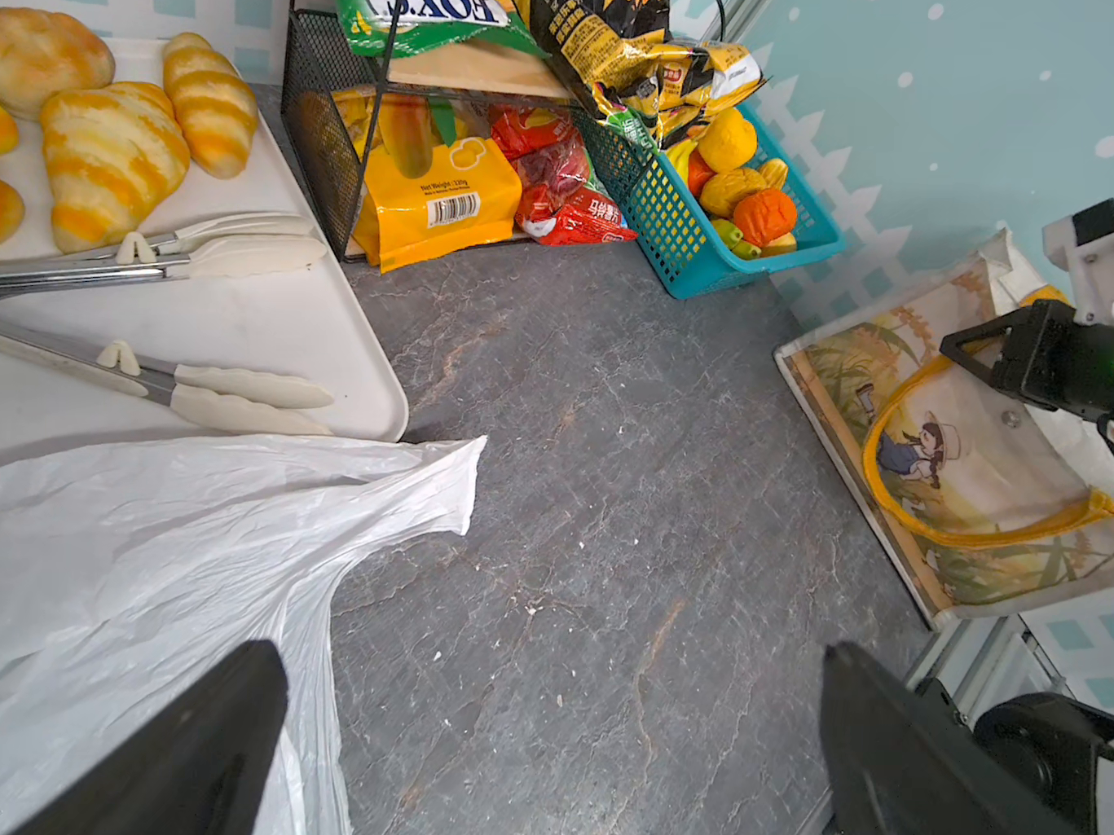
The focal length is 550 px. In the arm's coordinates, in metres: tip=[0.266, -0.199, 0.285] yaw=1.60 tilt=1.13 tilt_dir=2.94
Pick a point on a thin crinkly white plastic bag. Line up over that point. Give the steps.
Thin crinkly white plastic bag: at (50, 610)
Where the gripper would land: (317, 747)
Offset right in the picture: about -0.134 m
Offset up in the picture: about 0.048 m
Picture right, in the arm's axes = (cos(yaw), sin(yaw)) = (cos(1.60), sin(1.60)) = (-0.029, 1.000)
Picture up, in the arm's axes = (-sin(yaw), cos(yaw)) = (-1.000, -0.029)
Move = offset right * picture right + offset up * picture up = -0.134 * (-0.029, 1.000) + 0.048 * (-1.000, -0.029) = (-0.044, -0.135) m
Goal = tip + move = (0.266, -0.199) + (-0.044, -0.135) = (0.222, -0.334) m
Length of the move = sqrt((-0.044)^2 + (-0.135)^2) = 0.142 m
Lined up before the move (within 0.02 m)? 0.142 >= 0.02, so no
